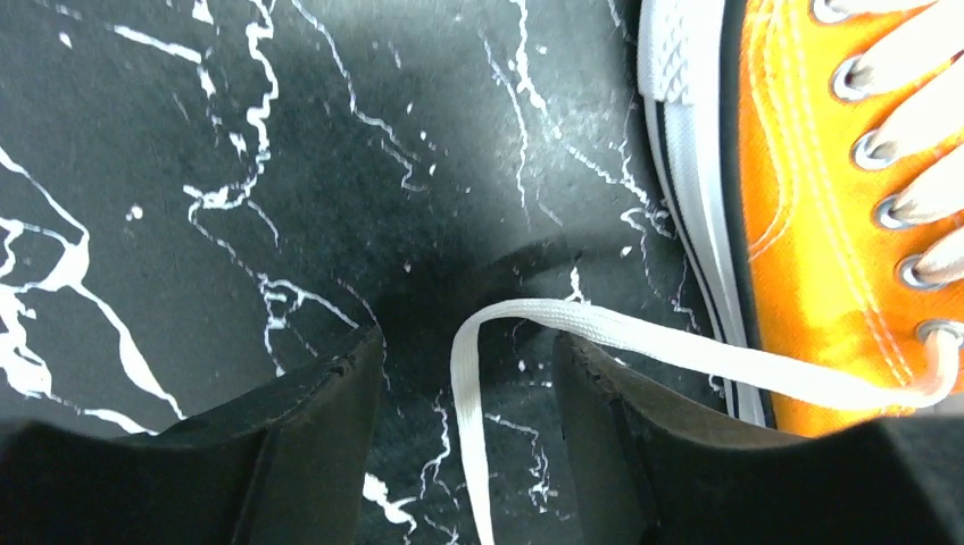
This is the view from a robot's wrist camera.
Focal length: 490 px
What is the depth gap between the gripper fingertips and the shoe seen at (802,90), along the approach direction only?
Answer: 0.015 meters
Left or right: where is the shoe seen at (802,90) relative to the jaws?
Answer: right
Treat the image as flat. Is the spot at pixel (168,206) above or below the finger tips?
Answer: above
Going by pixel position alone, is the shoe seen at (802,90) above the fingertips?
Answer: yes
